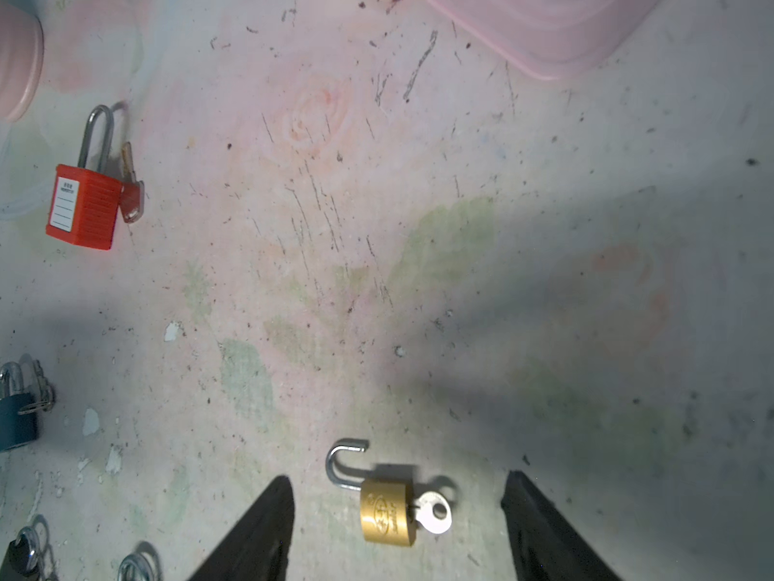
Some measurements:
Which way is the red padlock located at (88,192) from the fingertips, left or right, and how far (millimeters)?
left 190 millimeters
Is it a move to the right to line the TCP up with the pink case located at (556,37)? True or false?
true
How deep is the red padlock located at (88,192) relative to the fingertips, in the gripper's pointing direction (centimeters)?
~15.3 centimeters
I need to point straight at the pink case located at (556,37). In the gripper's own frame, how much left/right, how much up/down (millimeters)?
right 49 millimeters and up 110 millimeters
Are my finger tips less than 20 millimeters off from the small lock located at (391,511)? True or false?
false
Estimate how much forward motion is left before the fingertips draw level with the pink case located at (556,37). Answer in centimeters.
~5.6 centimeters
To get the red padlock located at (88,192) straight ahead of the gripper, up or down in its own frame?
up
